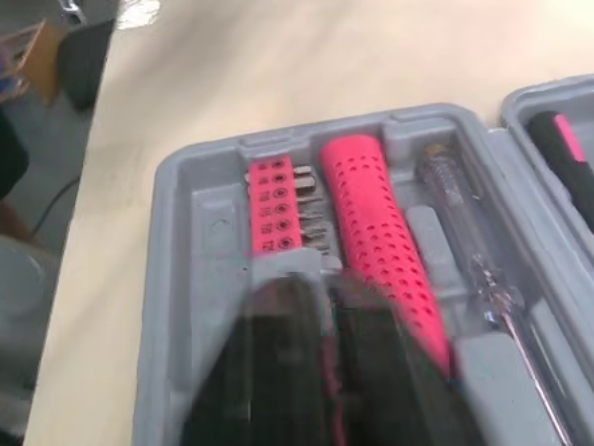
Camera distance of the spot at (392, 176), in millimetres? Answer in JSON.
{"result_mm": 192}
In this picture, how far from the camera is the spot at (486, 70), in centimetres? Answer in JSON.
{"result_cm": 24}
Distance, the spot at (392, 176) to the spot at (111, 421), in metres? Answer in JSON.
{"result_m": 0.12}
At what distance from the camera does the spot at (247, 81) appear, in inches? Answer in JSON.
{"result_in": 10}
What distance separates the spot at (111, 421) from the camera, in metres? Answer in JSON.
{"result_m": 0.15}
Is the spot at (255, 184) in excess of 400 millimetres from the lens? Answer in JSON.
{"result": false}
